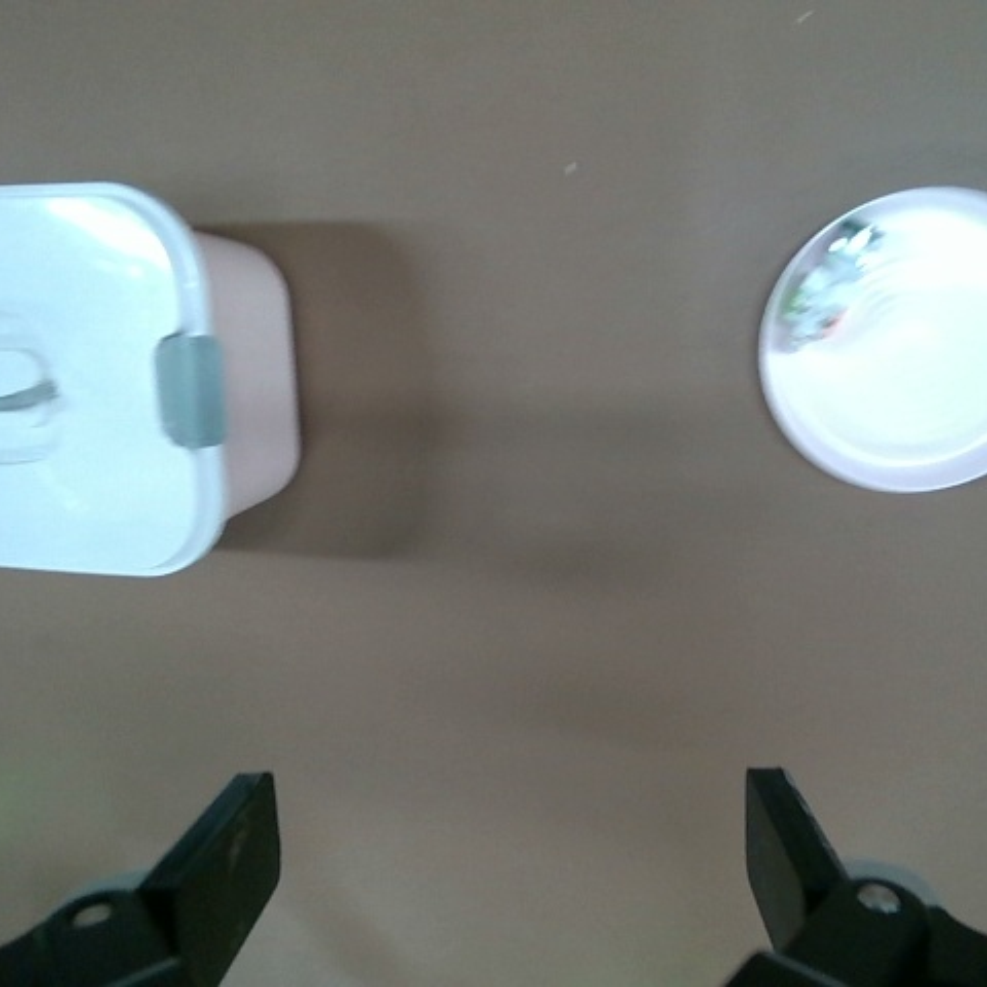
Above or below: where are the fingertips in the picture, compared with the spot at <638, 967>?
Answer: The fingertips appear above the spot at <638, 967> in the picture.
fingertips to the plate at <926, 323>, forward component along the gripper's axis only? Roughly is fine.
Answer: 14 in from the fingertips.
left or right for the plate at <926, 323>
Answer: right
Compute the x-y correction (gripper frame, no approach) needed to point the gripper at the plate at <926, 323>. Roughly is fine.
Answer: The gripper should go 10 in right and 5 in up.
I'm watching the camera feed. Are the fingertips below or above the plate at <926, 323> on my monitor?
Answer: In the frame, the fingertips are below the plate at <926, 323>.
